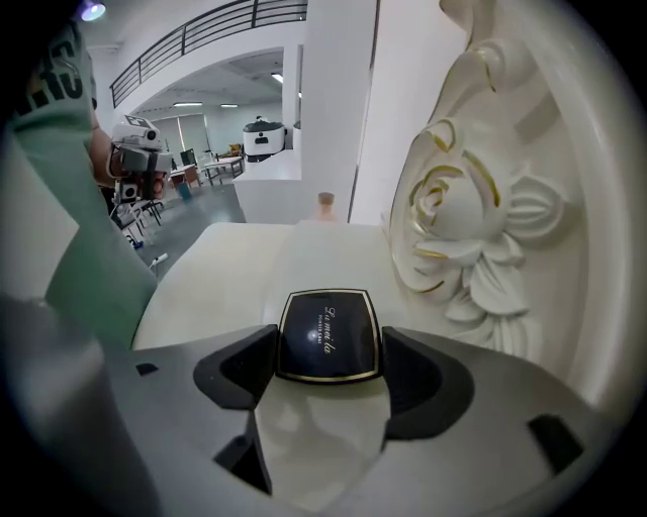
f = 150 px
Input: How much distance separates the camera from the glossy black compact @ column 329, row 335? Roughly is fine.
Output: 99mm
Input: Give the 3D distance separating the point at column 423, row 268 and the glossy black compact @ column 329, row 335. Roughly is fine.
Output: 82mm
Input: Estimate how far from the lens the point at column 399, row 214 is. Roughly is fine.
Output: 135mm
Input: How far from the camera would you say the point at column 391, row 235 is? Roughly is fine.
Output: 154mm
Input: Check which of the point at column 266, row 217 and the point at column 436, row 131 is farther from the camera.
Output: The point at column 266, row 217
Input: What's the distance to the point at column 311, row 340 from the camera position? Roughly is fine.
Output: 98mm
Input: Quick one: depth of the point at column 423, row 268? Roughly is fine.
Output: 98mm
